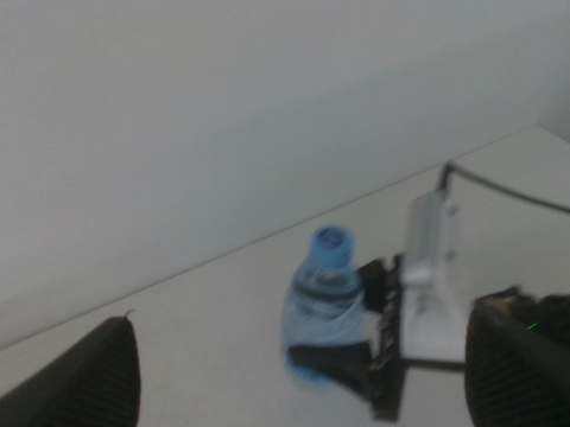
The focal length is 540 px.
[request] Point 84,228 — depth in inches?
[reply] 21.5in from the camera.
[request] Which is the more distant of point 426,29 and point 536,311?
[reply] The farther one is point 426,29.
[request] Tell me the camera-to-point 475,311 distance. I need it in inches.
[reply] Roughly 4.5in.
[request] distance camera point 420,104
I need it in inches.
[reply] I'd estimate 27.2in.
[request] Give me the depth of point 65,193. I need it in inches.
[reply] Roughly 20.2in from the viewpoint.
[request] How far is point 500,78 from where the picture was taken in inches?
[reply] About 29.1in.
